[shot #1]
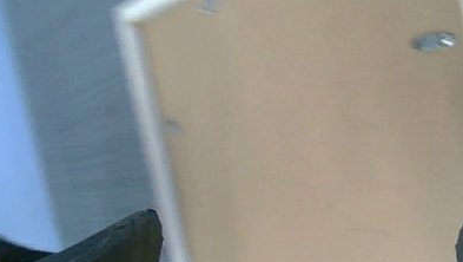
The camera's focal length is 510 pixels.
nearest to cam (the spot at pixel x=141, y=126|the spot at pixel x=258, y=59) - The spot at pixel x=258, y=59
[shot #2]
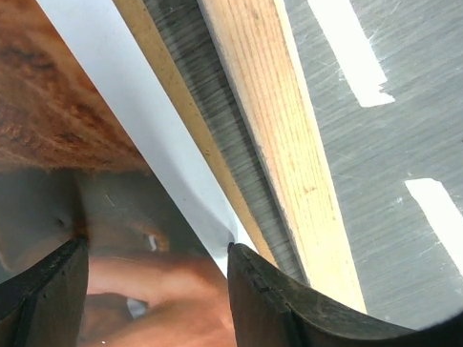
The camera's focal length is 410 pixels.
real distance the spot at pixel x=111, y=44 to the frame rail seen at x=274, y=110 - 5.2 cm
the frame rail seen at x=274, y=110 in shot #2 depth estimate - 13.0 cm
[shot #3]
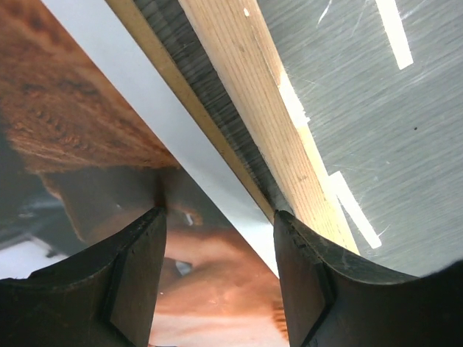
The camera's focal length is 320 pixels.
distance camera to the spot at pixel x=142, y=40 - 10.6 cm
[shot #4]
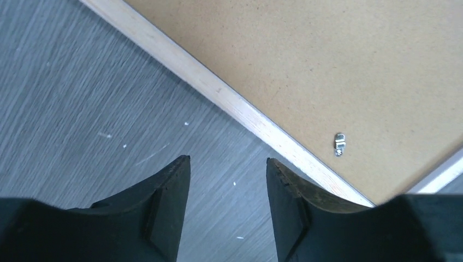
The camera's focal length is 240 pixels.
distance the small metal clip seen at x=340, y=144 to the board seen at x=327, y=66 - 6.9 cm
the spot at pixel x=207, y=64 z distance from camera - 16.9 cm
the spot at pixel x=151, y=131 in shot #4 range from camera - 19.4 cm
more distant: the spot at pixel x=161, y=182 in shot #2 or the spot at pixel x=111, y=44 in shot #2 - The spot at pixel x=161, y=182 in shot #2
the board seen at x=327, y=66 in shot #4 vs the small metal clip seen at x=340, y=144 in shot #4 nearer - The board
